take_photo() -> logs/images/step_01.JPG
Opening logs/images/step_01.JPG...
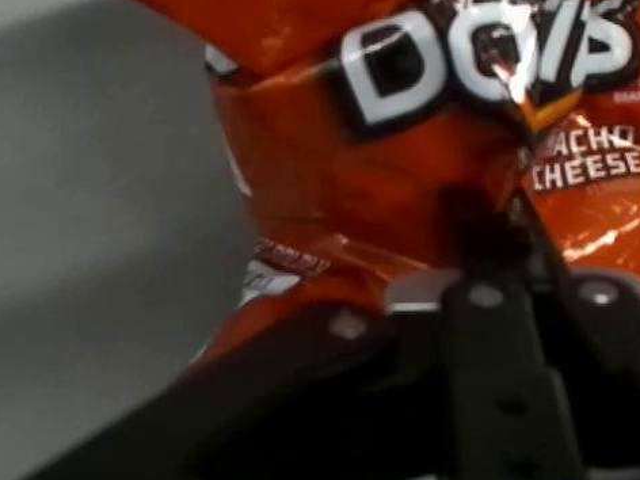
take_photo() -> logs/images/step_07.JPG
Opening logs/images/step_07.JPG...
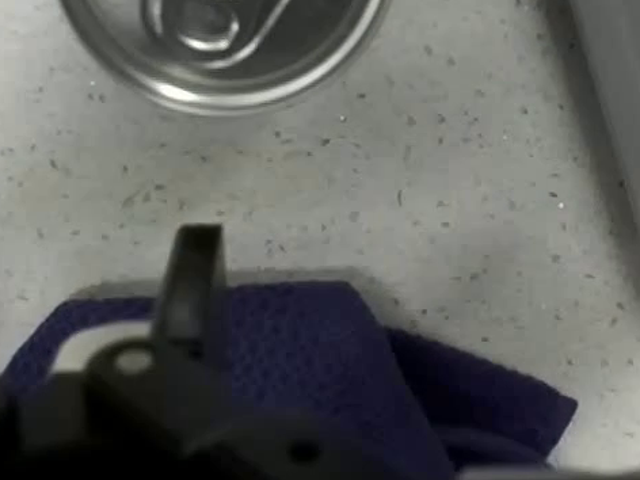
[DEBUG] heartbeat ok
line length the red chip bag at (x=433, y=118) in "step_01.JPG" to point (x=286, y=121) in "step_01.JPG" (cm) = 2.2
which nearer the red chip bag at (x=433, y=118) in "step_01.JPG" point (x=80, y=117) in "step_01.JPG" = red chip bag at (x=433, y=118) in "step_01.JPG"
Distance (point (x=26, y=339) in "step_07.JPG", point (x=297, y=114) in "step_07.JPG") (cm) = 11.0
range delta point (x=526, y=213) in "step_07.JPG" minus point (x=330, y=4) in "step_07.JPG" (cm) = 14.1
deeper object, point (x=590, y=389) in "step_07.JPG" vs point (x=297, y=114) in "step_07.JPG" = point (x=590, y=389) in "step_07.JPG"
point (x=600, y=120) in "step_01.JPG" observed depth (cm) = 15.9
